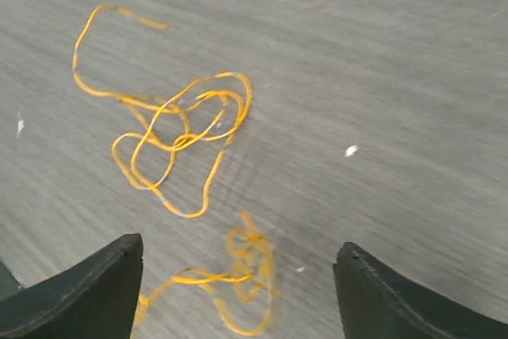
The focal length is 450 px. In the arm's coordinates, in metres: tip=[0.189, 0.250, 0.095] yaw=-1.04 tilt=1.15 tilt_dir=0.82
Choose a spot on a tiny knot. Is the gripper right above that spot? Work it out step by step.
Tiny knot: at (243, 272)
Where the gripper would land: (324, 261)
Gap right in the picture ≈ -0.046 m
Gap up in the picture ≈ -0.005 m
Picture right, in the arm's axes = (cos(yaw), sin(yaw)) = (cos(-1.04), sin(-1.04)) = (0.506, -0.862)
Picture up, in the arm's axes = (-sin(yaw), cos(yaw)) = (0.862, 0.506)
Move = gap right · picture right + gap up · picture up = -0.046 · (0.506, -0.862) + (-0.005) · (0.862, 0.506) = (-0.028, 0.037) m
New position = tip + move = (0.189, 0.250) + (-0.028, 0.037) = (0.161, 0.287) m
Length of the move = √((-0.028)² + 0.037²) = 0.046 m
Lined up (within 0.02 m)? 0.046 ≥ 0.02, so no
